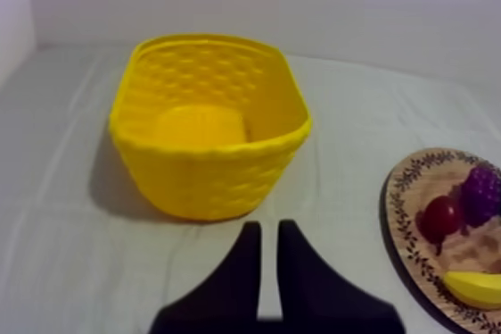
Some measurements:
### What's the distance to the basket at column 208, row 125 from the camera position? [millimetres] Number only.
469

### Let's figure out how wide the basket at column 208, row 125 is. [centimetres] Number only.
18.3

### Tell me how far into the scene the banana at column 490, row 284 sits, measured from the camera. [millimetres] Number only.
296

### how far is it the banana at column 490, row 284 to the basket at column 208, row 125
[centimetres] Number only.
40.7

